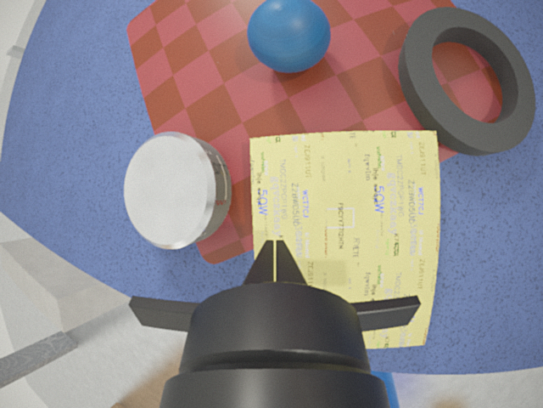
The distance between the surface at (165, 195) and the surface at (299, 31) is 13.7 centimetres.
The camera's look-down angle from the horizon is 76 degrees.
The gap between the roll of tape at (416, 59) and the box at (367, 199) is 0.6 centimetres.
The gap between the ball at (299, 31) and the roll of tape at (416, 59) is 5.1 centimetres.
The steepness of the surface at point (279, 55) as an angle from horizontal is 65 degrees.
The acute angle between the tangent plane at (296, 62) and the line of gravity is 9 degrees.
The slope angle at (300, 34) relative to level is 43 degrees.
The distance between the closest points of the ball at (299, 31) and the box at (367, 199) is 4.4 centimetres.
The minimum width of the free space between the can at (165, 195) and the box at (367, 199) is 2.2 centimetres.
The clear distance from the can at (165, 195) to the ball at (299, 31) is 7.0 centimetres.
